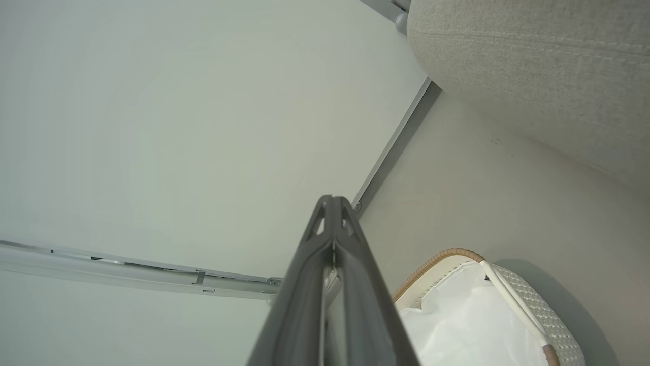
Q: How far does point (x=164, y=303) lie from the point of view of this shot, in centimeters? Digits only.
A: 70.1
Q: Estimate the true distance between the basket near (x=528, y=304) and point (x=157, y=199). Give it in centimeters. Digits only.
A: 85.2
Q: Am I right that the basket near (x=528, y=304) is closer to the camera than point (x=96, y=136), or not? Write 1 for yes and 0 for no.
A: 1
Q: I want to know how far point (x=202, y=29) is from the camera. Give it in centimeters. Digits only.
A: 52.9
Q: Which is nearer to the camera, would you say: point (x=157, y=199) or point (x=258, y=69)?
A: point (x=258, y=69)
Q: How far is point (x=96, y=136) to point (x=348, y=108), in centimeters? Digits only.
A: 63.7
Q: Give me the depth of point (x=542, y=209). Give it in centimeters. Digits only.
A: 41.7
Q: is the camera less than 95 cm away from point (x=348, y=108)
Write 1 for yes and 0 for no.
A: 1
